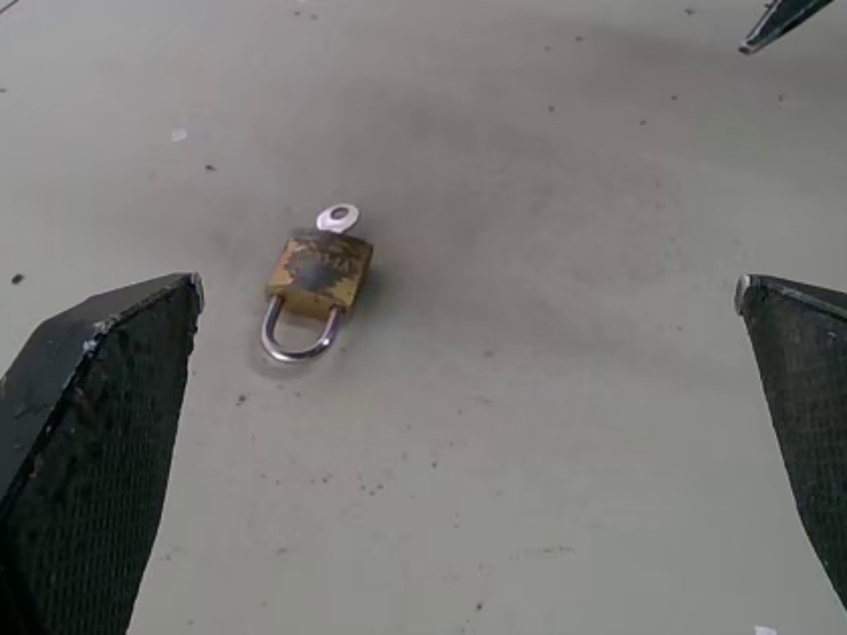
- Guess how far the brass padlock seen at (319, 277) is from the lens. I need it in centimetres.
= 20.6
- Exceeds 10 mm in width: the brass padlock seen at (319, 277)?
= Yes.
